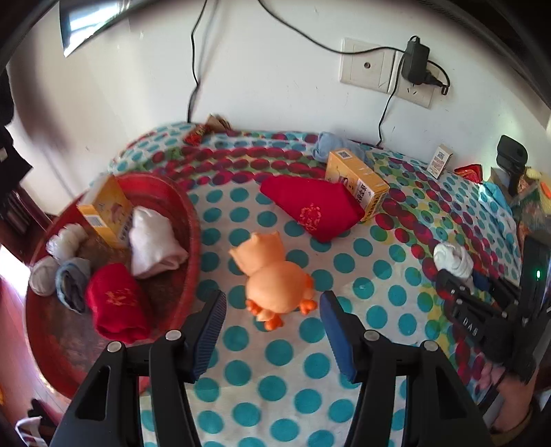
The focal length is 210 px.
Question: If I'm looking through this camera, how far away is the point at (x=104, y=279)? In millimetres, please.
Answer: 154 mm

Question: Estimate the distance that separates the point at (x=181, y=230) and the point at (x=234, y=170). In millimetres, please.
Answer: 127 mm

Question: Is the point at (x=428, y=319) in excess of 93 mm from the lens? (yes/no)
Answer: yes

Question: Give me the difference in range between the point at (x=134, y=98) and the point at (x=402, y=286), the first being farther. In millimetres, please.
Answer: 130 mm

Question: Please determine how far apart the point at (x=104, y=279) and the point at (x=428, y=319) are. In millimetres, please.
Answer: 337 mm

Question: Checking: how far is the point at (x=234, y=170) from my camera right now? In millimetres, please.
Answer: 306 mm

